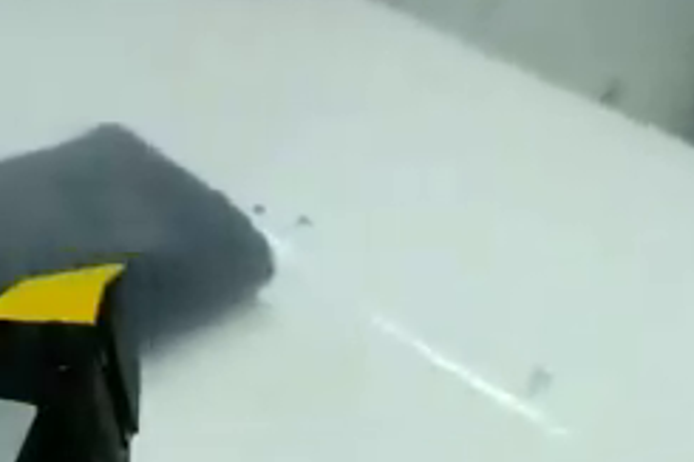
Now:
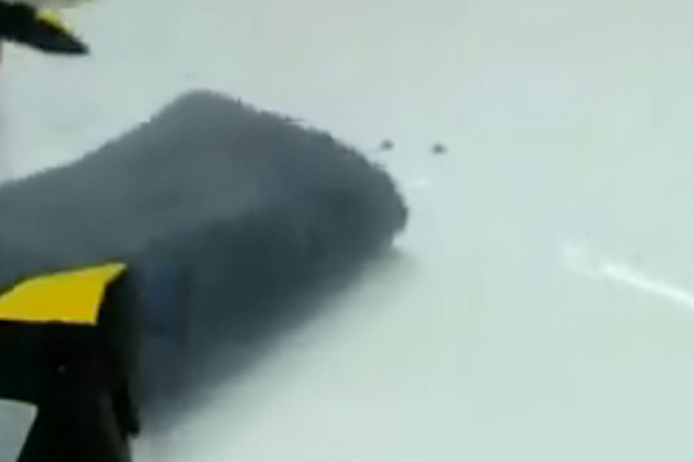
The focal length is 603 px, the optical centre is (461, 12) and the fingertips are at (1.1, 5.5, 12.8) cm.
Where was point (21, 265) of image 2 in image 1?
out of view
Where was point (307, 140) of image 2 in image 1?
[204, 193]
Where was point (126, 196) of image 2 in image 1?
[55, 209]
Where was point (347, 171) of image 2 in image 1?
[233, 228]
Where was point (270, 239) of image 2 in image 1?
[170, 273]
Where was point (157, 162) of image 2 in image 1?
[78, 184]
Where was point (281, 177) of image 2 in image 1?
[181, 222]
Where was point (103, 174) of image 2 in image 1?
[32, 182]
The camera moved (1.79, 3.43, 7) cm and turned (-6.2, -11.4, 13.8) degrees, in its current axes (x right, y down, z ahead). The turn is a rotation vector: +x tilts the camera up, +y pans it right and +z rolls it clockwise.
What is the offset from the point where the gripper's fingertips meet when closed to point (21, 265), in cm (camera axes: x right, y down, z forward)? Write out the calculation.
Same point in image 1: out of view, so can't triangulate
Depth by eye: about 18.4 cm
Right of the camera: about -18.3 cm
Down from the camera: about 10.5 cm
From the fingertips = (right, down, depth) - fingertips = (-18.3, 10.5, 18.4) - (1.1, 5.5, 12.8) = (-19.4, 5.0, 5.6) cm
Would the fingertips close on that exact spot? no
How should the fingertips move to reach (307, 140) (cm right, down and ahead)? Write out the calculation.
Same point in image 1: (204, 193)
Lens distortion: too large to triangulate
Depth by eye: about 27.9 cm
Right of the camera: about -7.4 cm
Down from the camera: about 6.1 cm
From the fingertips = (right, down, depth) - fingertips = (-7.4, 6.1, 27.9) - (1.1, 5.5, 12.8) = (-8.5, 0.6, 15.1) cm
Would the fingertips close on that exact spot? no
